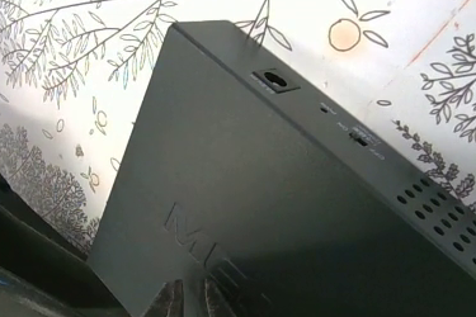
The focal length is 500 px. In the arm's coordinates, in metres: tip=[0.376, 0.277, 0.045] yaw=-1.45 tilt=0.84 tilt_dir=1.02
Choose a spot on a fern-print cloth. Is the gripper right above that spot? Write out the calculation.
Fern-print cloth: pixel (449, 31)
Spot straight below the gripper: (192, 290)
Gap right in the picture ≈ 0.052 m
Gap up in the picture ≈ 0.072 m
Picture right, in the arm's axes = (cos(yaw), sin(yaw)) = (cos(-1.45), sin(-1.45)) = (0.121, -0.993)
Picture up, in the arm's axes = (-sin(yaw), cos(yaw)) = (0.993, 0.121)
Move = gap right · picture right + gap up · picture up = 0.052 · (0.121, -0.993) + 0.072 · (0.993, 0.121) = (0.078, -0.043) m
Goal = tip + move = (0.376, 0.277) + (0.078, -0.043) = (0.454, 0.234) m
Distance to move = √(0.078² + (-0.043)²) = 0.089 m
Lined up (within 0.02 m)? 0.089 ≥ 0.02, so no
